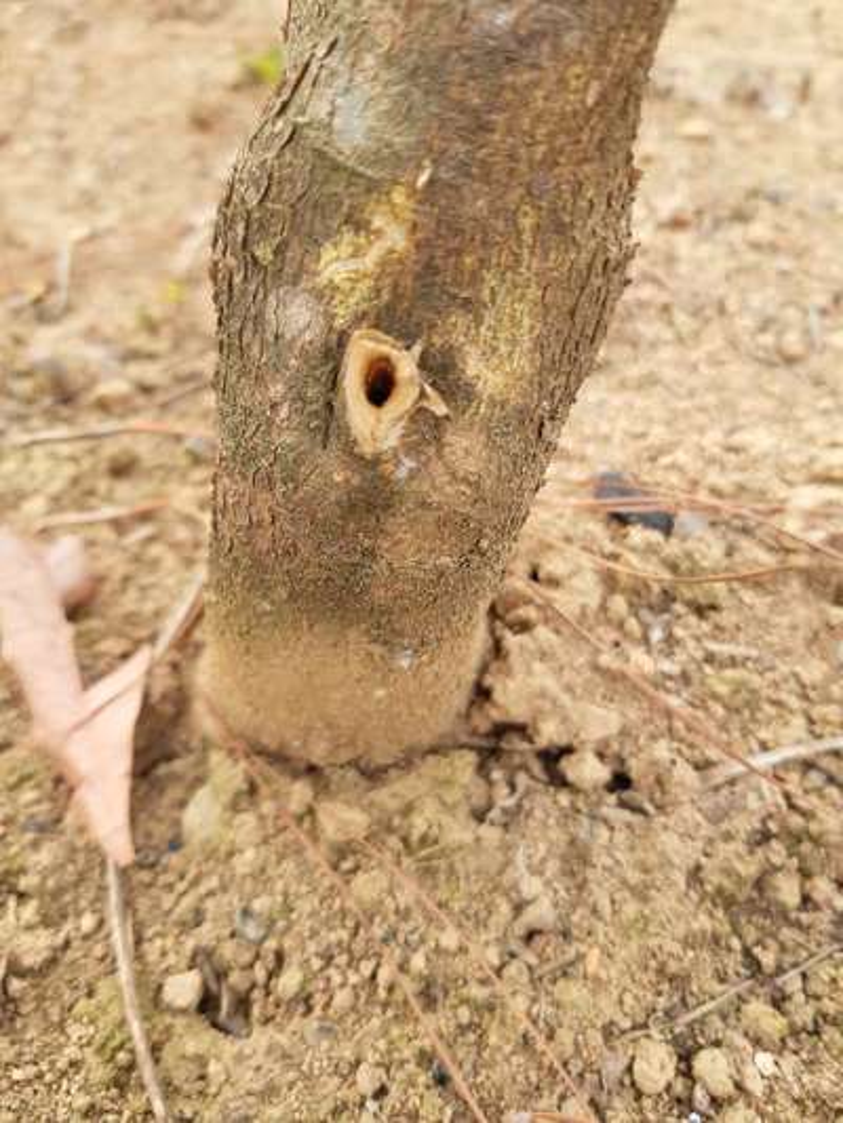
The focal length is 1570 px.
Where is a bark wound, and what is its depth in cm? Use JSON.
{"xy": [384, 390], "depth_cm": 32.2}
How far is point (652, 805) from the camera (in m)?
0.423
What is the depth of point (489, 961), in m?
0.397
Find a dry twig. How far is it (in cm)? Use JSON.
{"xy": [650, 690], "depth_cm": 44.0}
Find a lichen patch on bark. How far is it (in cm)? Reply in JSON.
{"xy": [367, 253], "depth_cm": 31.3}
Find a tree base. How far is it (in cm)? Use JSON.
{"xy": [336, 694], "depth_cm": 40.3}
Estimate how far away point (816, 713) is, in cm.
44.1
